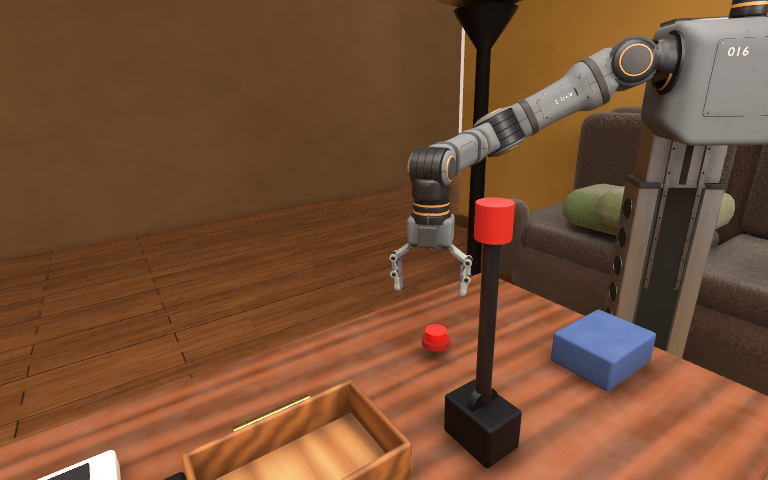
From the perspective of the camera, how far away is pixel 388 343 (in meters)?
0.761

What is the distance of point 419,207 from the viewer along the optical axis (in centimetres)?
70.4

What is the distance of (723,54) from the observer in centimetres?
81.2

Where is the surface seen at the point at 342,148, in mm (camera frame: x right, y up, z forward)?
(-475, 1046, 4807)

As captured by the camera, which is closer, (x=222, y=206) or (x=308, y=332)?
(x=308, y=332)

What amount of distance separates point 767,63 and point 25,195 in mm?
4391

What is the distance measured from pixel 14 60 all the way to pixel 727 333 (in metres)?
4.567

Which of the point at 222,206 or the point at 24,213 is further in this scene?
the point at 222,206

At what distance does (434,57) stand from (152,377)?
466.1cm

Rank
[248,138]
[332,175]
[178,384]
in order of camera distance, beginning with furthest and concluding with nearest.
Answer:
[332,175], [248,138], [178,384]

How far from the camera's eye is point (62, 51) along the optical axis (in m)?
3.235

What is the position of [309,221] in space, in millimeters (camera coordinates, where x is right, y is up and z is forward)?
(-726, 180, 4098)

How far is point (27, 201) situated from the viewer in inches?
132.24

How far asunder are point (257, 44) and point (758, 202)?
3.957m

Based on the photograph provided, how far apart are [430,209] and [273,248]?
2.908 meters

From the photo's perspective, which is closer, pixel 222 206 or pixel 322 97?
pixel 222 206

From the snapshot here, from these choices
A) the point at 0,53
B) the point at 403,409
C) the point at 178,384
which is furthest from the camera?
the point at 0,53

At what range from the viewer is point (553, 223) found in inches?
86.19

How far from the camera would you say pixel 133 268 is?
312.5 cm

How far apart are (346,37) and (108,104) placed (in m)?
2.368

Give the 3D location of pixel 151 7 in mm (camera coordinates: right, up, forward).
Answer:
(-1920, 1920, 3471)

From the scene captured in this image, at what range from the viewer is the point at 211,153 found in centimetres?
403.4

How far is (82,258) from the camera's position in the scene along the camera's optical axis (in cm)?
334.7
